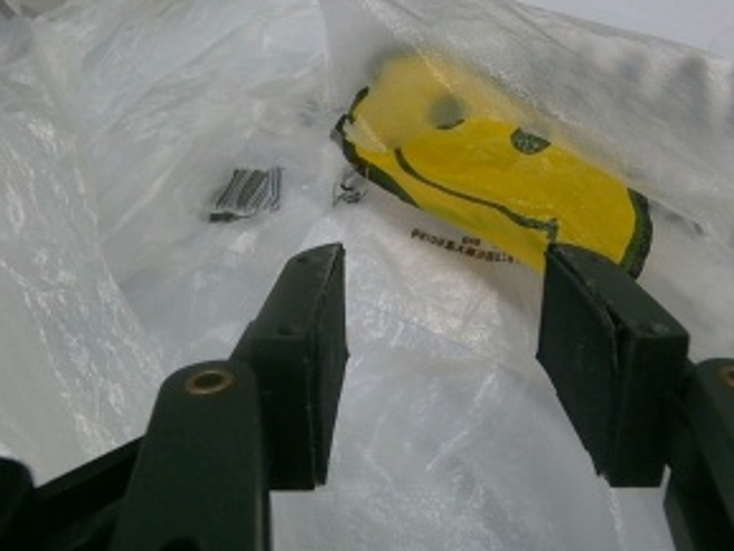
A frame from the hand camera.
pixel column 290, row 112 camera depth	22cm
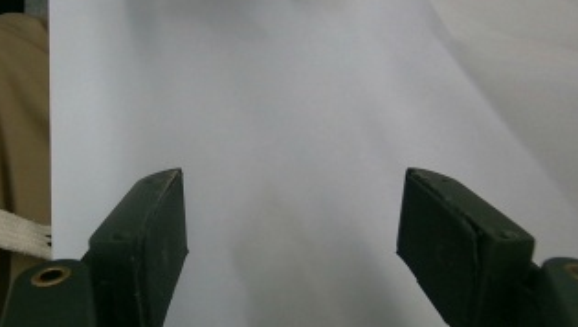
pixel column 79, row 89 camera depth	17cm
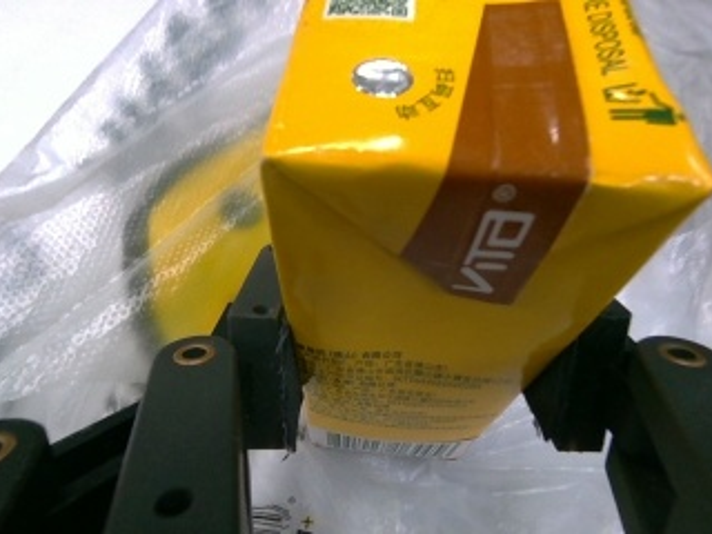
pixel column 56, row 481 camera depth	6cm
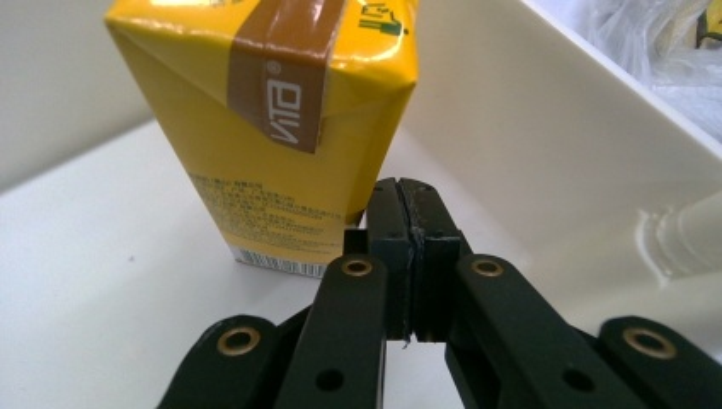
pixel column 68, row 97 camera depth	14cm
